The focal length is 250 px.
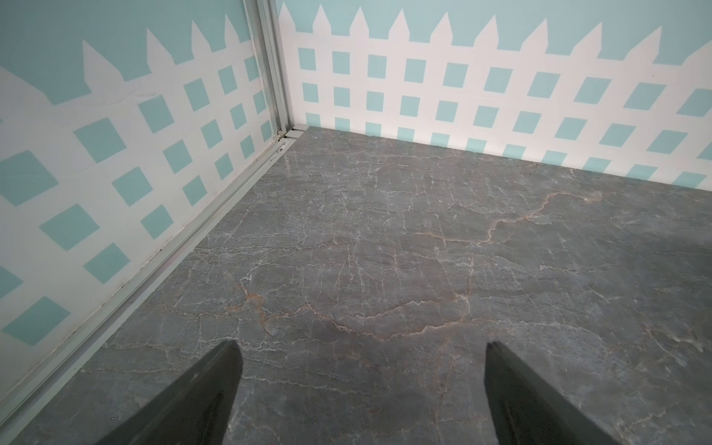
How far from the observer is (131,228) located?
27.0 centimetres

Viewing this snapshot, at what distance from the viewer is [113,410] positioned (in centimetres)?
15.8

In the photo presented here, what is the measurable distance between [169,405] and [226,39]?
1.355ft

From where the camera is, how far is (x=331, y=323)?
0.199 m

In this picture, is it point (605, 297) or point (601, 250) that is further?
point (601, 250)

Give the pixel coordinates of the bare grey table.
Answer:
[385,231]

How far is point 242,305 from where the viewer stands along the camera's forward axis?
0.208m

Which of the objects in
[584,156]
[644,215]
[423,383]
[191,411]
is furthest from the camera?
[584,156]

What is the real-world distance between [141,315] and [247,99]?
322 millimetres

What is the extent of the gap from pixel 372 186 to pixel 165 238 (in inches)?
10.54

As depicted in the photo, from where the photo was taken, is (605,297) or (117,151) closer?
(605,297)

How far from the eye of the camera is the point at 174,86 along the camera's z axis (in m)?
0.287

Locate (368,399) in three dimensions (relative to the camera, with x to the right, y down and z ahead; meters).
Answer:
(0.005, 0.114, 0.165)

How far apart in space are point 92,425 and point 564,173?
525 mm

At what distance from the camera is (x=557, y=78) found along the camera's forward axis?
0.339 m

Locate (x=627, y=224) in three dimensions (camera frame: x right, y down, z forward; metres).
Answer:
(0.304, 0.010, 0.282)

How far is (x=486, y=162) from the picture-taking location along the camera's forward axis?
36.6 cm

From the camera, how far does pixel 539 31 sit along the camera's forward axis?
0.317 meters
